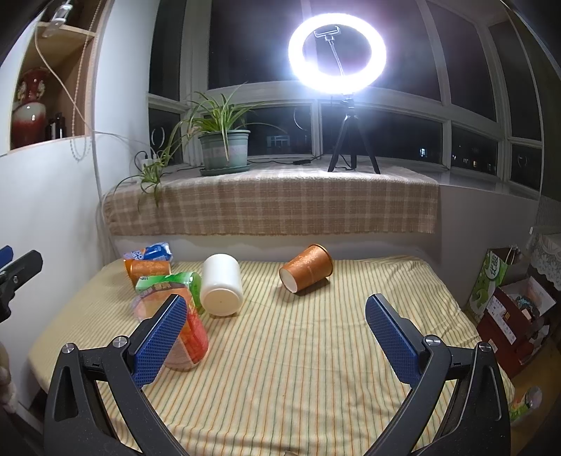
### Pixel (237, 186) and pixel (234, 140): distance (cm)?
I'd say 15.8 cm.

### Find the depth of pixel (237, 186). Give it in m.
Depth: 0.455 m.

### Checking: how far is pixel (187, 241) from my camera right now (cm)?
It's roughly 51.8 cm from the lens.

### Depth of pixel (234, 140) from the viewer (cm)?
52.2 cm from the camera.

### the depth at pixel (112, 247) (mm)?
I'd estimate 542 mm.

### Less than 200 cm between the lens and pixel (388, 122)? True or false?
true

